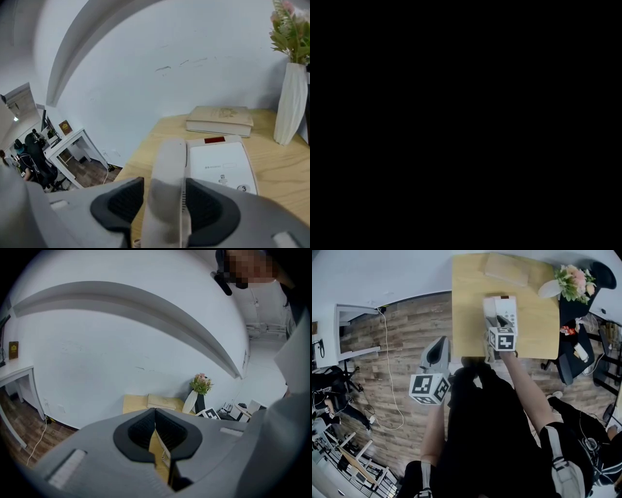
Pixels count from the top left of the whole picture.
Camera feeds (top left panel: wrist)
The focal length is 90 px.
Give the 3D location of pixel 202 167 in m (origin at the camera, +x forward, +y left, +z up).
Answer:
(0.125, -0.076, -0.070)

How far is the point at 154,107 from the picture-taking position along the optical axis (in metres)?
0.551

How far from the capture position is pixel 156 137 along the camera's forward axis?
1.236ft

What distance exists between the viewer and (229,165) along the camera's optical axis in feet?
0.352

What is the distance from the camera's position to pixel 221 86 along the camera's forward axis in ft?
1.143

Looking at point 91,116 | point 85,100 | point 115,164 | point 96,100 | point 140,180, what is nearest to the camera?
point 140,180

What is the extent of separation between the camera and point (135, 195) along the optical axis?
0.289 ft

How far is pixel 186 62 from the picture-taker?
0.367 metres

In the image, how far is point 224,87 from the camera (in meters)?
0.344

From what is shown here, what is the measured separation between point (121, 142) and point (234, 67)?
3.254 ft

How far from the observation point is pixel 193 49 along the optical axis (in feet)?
1.076

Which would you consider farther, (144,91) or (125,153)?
(125,153)

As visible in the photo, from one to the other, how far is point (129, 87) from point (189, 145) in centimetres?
51.9

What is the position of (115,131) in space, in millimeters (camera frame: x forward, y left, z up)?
(825, 365, -66)

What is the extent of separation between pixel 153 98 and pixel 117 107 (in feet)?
1.008

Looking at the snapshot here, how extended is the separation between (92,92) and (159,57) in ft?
2.096

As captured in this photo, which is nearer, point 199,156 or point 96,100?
point 199,156
